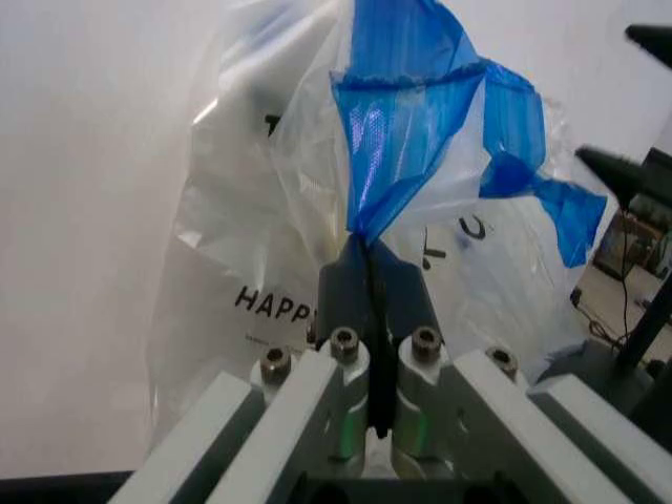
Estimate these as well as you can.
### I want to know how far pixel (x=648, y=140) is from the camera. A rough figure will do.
about 52 cm

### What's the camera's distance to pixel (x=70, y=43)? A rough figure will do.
about 26 cm

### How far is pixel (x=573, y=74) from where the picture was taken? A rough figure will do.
about 43 cm

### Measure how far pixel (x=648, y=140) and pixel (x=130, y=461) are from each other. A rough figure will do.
about 82 cm

